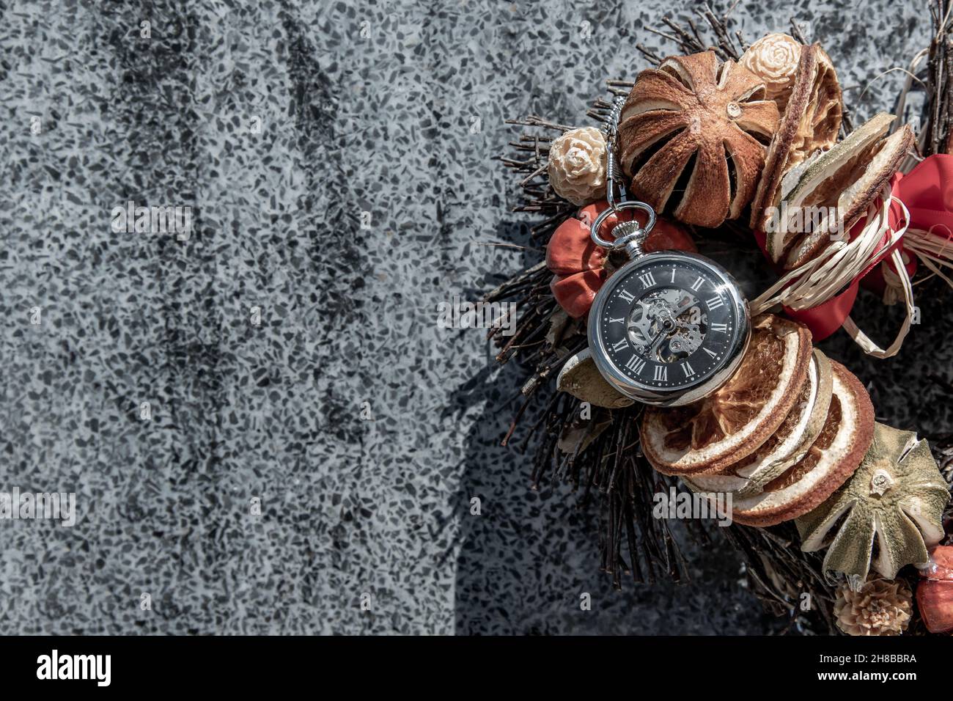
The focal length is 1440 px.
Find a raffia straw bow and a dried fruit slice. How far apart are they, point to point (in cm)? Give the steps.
Raffia straw bow: at (844, 272), depth ≈ 41.3 cm
Dried fruit slice: at (800, 127), depth ≈ 41.7 cm
Difference across the image ≈ 4.4 cm
Depth difference = 41.7 − 41.3 = 0.4 cm
Total distance = √(difference across the image² + depth difference²) = √(4.4² + 0.4²) = 4.4 cm
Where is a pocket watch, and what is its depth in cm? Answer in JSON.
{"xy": [664, 314], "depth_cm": 41.4}
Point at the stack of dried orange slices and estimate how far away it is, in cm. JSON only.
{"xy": [768, 428], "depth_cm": 40.6}
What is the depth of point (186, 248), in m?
0.51
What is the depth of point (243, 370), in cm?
51.4
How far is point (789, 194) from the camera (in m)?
0.41
